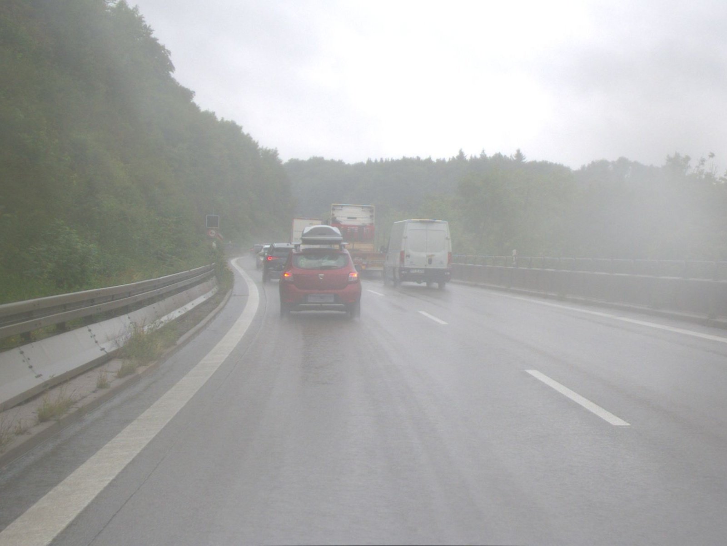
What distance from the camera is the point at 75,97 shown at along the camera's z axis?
56.0 meters

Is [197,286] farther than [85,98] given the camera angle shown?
No

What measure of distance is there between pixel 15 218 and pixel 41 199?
375 cm

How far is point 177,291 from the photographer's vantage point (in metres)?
31.0

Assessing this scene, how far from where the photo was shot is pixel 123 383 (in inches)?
633

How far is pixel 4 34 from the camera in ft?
184

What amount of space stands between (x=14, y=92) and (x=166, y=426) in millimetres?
29581

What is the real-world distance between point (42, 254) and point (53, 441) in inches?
728

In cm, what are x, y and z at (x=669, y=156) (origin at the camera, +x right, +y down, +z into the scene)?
(600, -227, 3048)

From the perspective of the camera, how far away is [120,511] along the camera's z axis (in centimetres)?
904

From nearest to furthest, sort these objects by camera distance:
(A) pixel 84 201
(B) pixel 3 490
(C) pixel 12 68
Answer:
(B) pixel 3 490 → (A) pixel 84 201 → (C) pixel 12 68

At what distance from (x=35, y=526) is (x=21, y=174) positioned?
28.8 meters

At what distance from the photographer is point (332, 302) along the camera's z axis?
3191 centimetres

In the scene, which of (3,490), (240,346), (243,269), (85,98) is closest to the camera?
(3,490)

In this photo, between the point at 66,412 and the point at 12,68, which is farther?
the point at 12,68

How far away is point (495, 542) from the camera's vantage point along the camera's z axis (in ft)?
26.8

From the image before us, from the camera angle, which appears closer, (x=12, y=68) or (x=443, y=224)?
(x=12, y=68)

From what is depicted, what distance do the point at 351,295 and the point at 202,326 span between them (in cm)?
518

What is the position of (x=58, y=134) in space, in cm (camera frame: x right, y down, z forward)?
(-856, -385, 4380)

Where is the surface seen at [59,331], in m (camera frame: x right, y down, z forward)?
(-3.67, 0.69, 18.84)

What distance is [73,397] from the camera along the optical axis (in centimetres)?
1330

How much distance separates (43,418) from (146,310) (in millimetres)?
11067

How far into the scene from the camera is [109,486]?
10011 millimetres
